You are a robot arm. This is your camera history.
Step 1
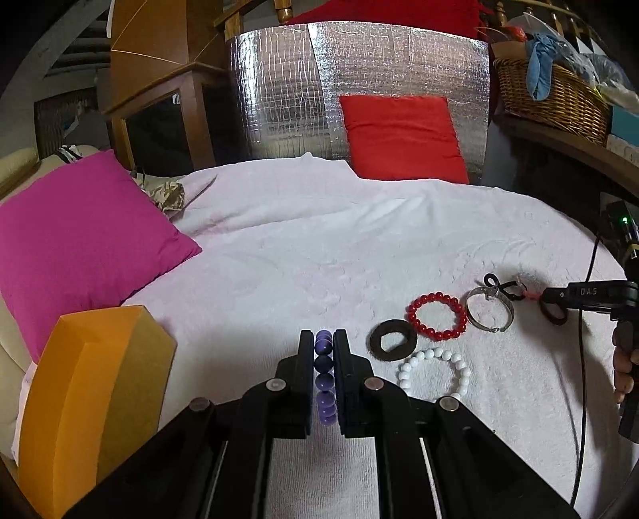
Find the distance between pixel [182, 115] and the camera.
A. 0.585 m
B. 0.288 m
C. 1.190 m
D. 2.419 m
A
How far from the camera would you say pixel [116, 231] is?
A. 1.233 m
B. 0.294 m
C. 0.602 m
B
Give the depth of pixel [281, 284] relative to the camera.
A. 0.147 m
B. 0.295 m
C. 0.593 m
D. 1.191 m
B
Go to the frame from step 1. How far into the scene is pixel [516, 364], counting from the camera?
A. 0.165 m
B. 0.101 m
A
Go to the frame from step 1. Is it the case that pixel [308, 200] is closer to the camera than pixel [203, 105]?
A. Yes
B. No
A
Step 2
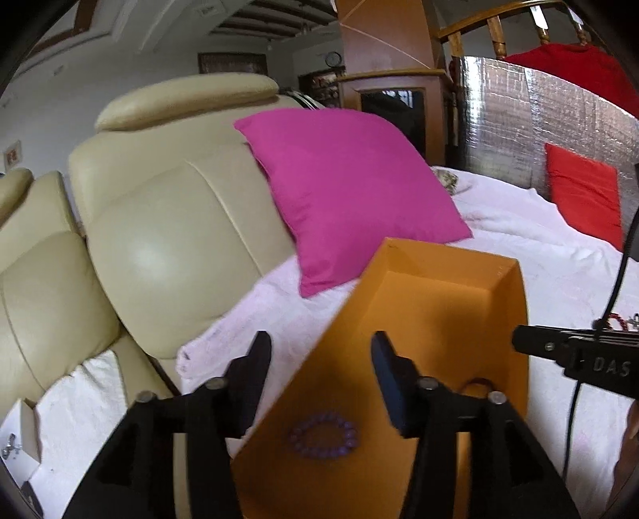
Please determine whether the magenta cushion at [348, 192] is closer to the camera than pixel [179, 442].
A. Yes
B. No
B
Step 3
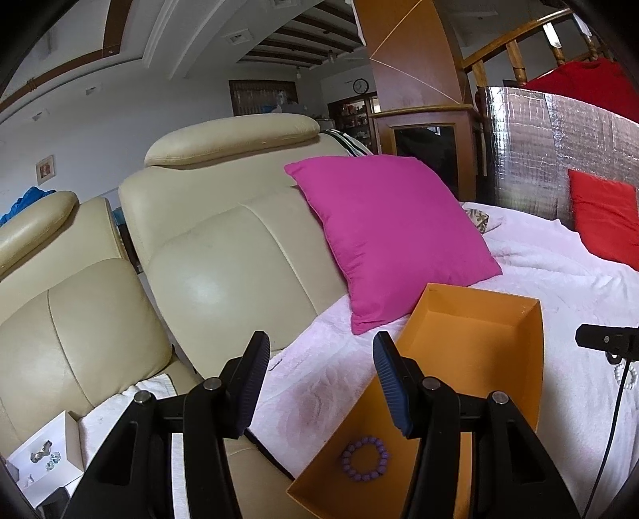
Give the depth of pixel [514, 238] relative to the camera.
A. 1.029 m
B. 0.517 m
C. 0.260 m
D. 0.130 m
B
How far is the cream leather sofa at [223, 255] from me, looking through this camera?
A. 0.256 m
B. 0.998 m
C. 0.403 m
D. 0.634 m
C
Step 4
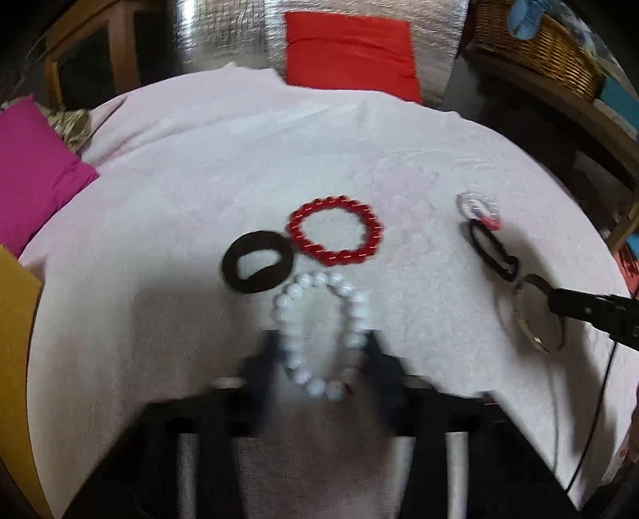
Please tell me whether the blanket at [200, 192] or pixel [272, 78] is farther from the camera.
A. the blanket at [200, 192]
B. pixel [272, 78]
B
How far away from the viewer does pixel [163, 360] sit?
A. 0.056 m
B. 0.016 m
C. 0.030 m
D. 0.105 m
D
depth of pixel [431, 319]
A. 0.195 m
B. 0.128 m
B
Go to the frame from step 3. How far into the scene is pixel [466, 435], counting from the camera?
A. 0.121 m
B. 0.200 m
B
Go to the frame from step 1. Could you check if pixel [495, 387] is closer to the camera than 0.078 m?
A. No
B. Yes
A
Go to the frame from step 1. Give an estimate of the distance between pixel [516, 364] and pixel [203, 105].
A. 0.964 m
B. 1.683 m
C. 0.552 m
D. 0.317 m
A
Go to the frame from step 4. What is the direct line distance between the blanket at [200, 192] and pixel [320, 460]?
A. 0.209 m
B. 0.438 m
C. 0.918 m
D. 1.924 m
A
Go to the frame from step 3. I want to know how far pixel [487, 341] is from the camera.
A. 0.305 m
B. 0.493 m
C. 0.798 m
A
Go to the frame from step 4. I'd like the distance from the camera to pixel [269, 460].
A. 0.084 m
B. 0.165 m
A
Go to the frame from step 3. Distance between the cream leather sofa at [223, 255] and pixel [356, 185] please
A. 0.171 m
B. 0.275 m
B
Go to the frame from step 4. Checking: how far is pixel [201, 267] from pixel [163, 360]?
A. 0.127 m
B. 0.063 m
B
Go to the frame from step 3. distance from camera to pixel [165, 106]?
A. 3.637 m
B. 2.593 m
B
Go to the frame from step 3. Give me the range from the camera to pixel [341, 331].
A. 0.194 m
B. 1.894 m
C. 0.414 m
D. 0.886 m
C
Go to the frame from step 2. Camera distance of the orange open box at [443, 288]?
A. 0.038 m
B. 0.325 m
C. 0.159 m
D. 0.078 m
B
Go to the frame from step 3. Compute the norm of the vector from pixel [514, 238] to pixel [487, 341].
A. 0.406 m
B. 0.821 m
A
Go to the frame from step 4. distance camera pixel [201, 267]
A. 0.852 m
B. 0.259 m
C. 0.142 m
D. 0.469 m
C
